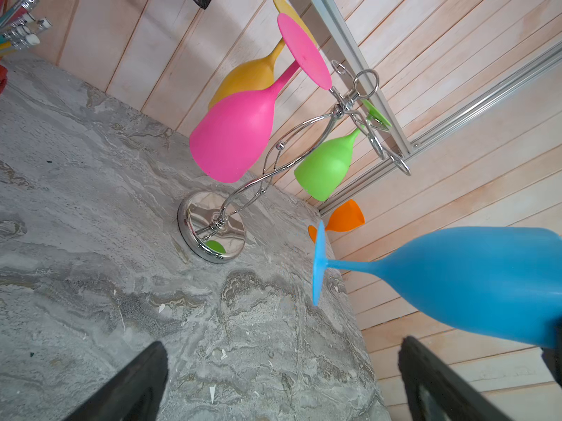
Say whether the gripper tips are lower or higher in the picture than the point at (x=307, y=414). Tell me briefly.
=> In the picture, the gripper tips appear higher than the point at (x=307, y=414).
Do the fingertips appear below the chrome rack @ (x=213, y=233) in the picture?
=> Yes.
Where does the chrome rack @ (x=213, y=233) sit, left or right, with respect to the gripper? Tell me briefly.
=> Left, judging by the image.
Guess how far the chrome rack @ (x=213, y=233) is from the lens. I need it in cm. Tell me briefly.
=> Estimated at 44.4 cm.
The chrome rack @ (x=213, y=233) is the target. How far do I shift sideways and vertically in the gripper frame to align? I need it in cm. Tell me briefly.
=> Shift 12.5 cm to the left and 13.7 cm down.
